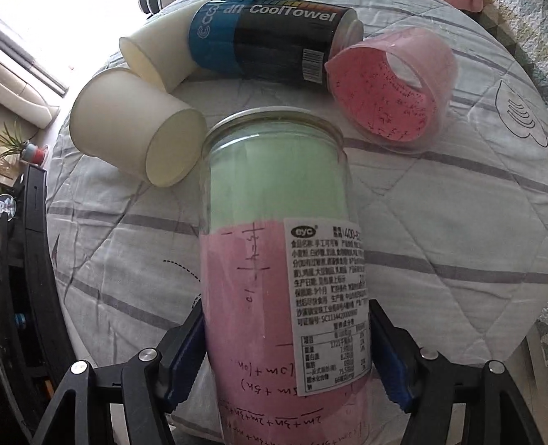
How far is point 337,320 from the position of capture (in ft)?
0.236

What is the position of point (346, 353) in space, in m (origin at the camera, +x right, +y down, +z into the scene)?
(0.022, 0.040, 0.070)

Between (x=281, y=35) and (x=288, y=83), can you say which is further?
(x=288, y=83)

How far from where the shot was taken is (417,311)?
0.115m

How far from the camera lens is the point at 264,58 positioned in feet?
0.448

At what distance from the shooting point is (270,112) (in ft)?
0.292

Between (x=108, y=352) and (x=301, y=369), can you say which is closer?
(x=301, y=369)

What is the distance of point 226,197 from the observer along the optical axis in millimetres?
88

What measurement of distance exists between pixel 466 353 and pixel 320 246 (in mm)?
120

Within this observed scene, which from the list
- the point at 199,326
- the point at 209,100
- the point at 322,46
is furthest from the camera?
the point at 209,100

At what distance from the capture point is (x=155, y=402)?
51 mm

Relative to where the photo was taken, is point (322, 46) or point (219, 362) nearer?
point (219, 362)

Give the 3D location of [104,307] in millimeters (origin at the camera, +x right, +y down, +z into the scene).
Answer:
(-127, 60, 152)

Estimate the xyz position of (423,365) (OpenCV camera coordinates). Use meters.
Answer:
(0.047, 0.045, 0.061)

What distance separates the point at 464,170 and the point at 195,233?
173 mm

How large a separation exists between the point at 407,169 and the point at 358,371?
0.378ft

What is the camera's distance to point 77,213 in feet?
0.594

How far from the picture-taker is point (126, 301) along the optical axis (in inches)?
5.85

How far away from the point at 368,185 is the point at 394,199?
1.7 cm

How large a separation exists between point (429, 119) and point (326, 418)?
0.434 feet

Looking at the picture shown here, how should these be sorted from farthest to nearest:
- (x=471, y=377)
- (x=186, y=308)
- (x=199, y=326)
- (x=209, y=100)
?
(x=209, y=100) → (x=186, y=308) → (x=199, y=326) → (x=471, y=377)

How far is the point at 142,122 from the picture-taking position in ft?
0.388

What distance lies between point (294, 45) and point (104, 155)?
13.4 centimetres
